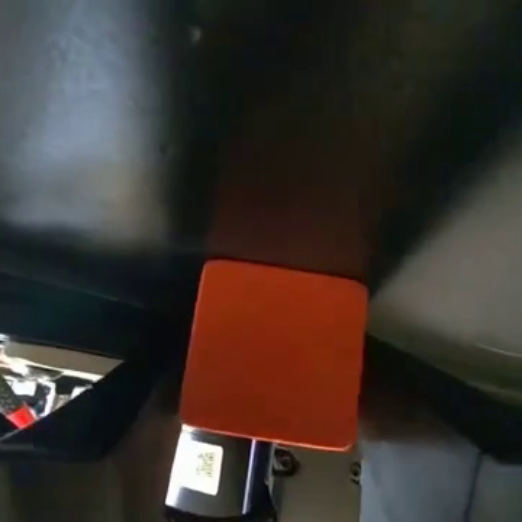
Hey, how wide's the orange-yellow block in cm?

approximately 2.9 centimeters

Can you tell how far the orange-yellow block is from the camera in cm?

approximately 8.0 centimeters

